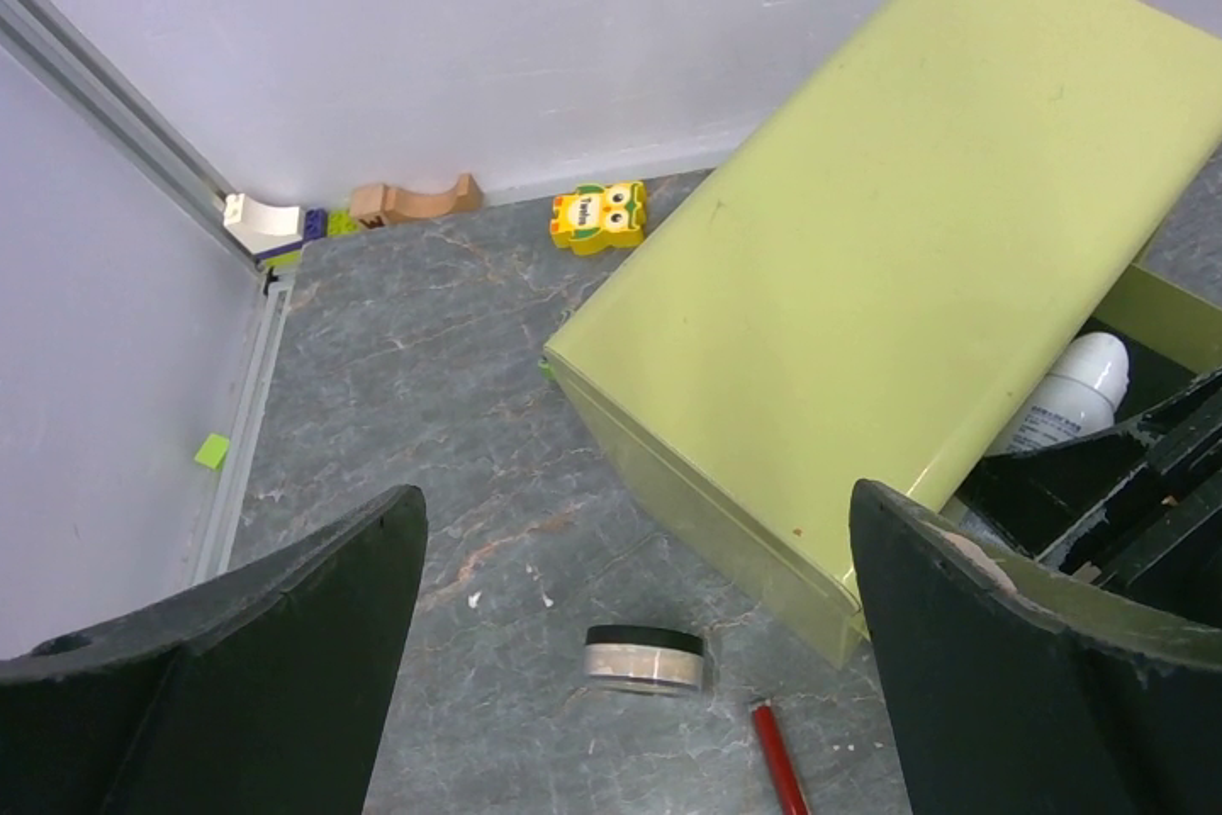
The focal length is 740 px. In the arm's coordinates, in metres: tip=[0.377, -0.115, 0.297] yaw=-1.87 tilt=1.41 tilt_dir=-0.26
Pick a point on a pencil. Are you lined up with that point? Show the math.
Pencil: at (766, 722)
Where the gripper would land, going straight down: (750, 704)
Offset right in the image: about 0.008 m
Offset up in the image: about -0.010 m
Image right, in the arm's axes = (cos(yaw), sin(yaw)) = (cos(-1.87), sin(-1.87)) = (-0.295, -0.956)
Image up, in the arm's axes = (-sin(yaw), cos(yaw)) = (0.956, -0.295)
Move = offset right * image right + offset up * image up = 0.008 * (-0.295, -0.956) + (-0.010) * (0.956, -0.295) = (-0.012, -0.005) m
Goal = tip + move = (0.377, -0.115) + (-0.012, -0.005) = (0.365, -0.120) m
Distance to move = sqrt((-0.012)^2 + (-0.005)^2) = 0.013 m
Lined up (within 0.02 m)? 0.013 < 0.02, so yes
